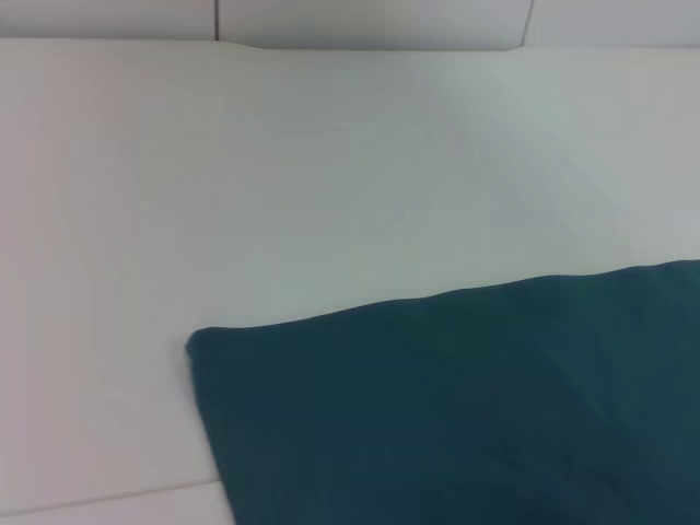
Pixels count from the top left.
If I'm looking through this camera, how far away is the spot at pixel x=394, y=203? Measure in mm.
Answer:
It's roughly 513 millimeters from the lens.
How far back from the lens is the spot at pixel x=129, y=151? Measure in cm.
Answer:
Depth: 54 centimeters.
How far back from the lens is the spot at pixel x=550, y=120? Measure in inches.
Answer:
That's 26 inches.
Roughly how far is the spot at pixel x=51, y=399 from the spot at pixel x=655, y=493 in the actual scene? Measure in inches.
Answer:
Estimated: 12 inches.
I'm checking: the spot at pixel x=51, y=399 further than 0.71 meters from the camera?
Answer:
No
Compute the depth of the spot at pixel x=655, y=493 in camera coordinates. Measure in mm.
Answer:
It's roughly 319 millimeters from the lens.
